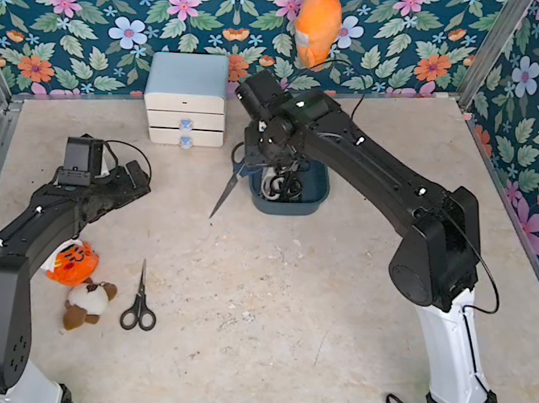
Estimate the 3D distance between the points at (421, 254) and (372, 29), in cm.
71.8
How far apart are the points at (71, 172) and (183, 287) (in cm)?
33.4
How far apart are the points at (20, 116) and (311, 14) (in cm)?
73.6
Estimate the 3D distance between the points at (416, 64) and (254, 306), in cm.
72.1
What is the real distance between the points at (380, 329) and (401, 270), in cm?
35.4
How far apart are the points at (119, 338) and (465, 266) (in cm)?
58.4
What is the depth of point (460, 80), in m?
1.235
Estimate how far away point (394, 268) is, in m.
0.589
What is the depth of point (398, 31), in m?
1.122
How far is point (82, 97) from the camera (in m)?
1.264
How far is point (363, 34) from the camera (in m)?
1.133
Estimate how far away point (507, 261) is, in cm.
95.0
